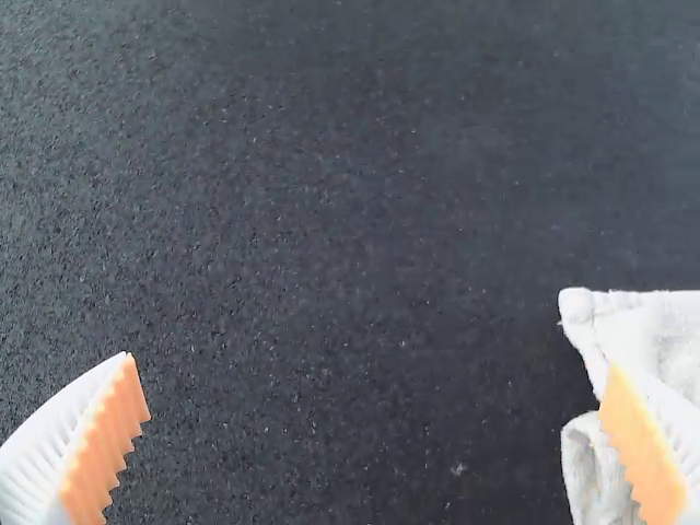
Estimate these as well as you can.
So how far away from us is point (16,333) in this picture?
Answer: Looks like 0.185 metres.
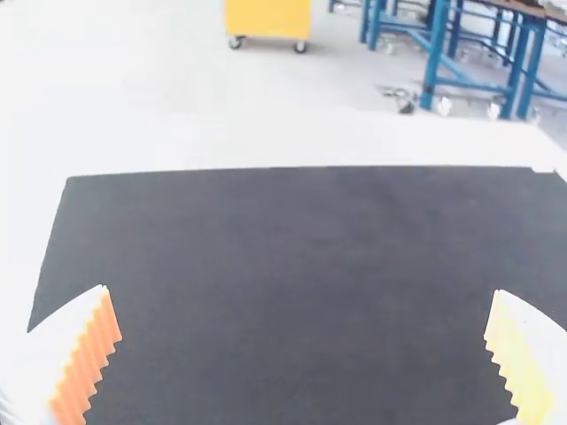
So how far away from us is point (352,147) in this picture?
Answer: Looks like 0.923 metres.
